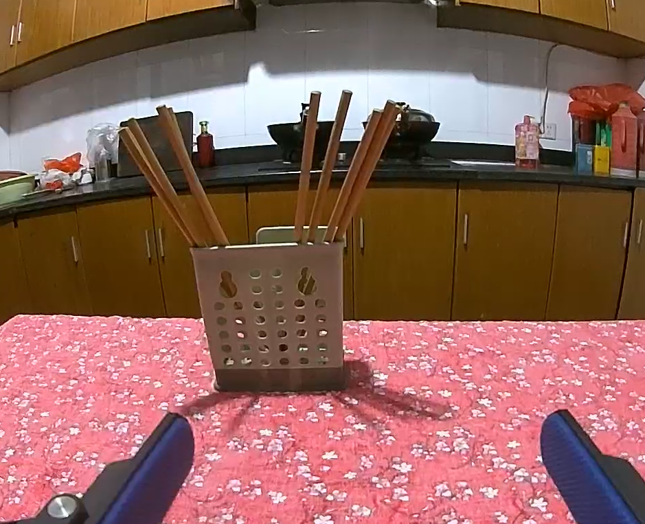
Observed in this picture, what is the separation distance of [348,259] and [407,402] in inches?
46.75

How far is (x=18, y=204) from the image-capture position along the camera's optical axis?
156.8cm

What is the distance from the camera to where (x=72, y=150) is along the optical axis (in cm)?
202.9

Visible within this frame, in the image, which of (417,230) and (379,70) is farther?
(379,70)

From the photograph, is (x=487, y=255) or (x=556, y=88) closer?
(x=487, y=255)

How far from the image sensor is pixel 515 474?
25.1 cm

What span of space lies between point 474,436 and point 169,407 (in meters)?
0.273

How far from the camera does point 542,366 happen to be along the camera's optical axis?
1.309ft

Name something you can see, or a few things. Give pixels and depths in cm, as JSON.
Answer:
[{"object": "beige perforated utensil holder", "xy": [273, 321], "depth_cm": 36.8}, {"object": "red floral tablecloth", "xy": [439, 472], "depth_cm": 26.7}]

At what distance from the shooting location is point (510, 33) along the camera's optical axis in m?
1.760

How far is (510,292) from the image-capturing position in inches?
60.58

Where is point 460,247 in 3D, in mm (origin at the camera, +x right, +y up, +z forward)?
(508, 58, 1504)

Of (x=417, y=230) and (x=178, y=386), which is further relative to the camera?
(x=417, y=230)

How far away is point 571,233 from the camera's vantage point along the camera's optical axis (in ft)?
4.784

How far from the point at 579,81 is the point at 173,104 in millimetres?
2110

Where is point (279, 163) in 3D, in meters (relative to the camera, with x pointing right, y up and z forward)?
(-0.185, 0.421, 1.763)

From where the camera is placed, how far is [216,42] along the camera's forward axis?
1.874m

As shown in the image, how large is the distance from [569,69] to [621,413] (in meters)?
2.153
